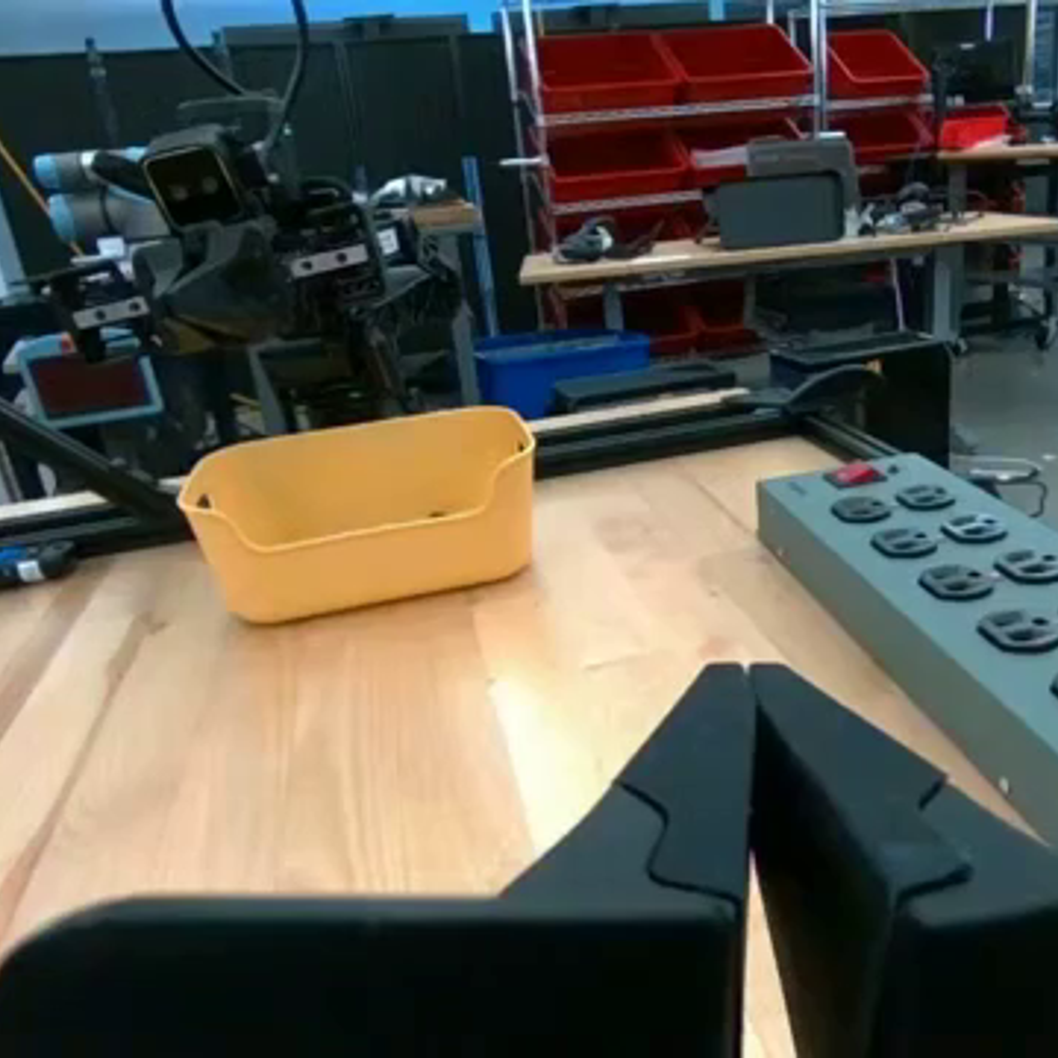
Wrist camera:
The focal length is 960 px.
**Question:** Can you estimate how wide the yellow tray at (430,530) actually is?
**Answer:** 18.0 centimetres

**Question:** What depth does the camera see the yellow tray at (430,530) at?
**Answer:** 53.4 centimetres

